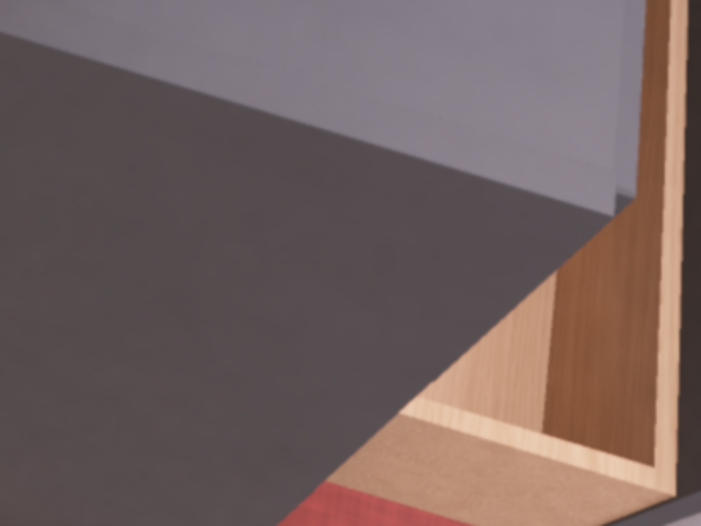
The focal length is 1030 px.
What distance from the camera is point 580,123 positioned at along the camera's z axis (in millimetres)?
223

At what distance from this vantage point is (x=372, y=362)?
0.30 m

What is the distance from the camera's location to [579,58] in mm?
231

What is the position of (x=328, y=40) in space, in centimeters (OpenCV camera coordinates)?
(-0.5, -4.7, 21.5)

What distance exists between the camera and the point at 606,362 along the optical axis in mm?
467

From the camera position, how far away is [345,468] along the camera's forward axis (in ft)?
1.49

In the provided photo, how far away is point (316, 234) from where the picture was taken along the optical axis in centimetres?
24.3

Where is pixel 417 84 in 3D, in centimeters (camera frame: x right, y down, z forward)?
(1.4, -3.7, 21.6)

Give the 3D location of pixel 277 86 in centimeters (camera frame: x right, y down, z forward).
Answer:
(-1.5, -3.6, 20.6)

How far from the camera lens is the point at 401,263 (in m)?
0.25

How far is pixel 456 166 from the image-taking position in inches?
8.25

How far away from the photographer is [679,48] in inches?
19.65
